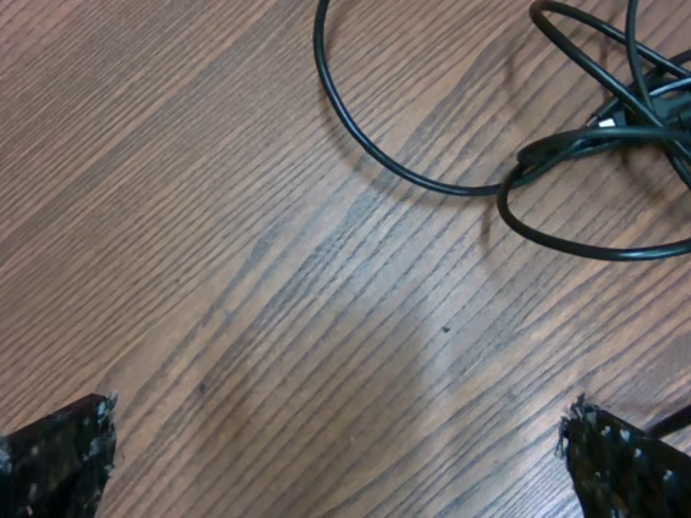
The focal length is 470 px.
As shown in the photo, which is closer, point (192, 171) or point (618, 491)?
point (618, 491)

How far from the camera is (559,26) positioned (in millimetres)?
250

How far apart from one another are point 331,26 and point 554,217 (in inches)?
6.22

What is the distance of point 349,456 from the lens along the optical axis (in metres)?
0.225

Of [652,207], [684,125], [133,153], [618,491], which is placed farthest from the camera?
[133,153]

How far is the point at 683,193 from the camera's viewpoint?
234 millimetres

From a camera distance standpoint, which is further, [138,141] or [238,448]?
[138,141]

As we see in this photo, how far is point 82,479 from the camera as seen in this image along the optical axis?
0.084m

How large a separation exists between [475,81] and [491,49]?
0.020 metres

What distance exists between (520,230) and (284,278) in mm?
120

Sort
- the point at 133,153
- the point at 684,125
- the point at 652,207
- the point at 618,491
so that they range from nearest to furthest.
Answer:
the point at 618,491 → the point at 684,125 → the point at 652,207 → the point at 133,153

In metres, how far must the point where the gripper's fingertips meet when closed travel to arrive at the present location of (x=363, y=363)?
0.138

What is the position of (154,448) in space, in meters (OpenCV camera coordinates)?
(-0.095, 0.094, 0.231)

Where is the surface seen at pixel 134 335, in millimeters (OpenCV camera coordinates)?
(-108, 40, 240)

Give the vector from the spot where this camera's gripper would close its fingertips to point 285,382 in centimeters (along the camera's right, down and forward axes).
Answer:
(-2.9, 2.7, 13.7)

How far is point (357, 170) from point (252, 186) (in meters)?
0.056

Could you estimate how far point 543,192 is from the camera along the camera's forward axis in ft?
0.780

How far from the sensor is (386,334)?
9.16 inches

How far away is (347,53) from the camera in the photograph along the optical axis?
0.255 metres

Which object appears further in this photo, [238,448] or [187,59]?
[187,59]

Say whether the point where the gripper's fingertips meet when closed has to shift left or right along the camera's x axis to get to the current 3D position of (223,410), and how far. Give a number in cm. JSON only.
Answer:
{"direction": "left", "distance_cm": 6.0}

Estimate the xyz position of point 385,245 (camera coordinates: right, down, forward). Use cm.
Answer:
(2.0, -0.7, 23.9)

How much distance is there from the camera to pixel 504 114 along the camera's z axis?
24.5cm

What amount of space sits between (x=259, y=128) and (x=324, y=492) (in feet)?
0.617

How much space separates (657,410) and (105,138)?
12.39 inches

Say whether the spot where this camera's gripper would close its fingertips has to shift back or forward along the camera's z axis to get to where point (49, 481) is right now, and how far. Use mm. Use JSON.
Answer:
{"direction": "back", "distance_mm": 21}

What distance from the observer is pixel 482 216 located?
0.781ft
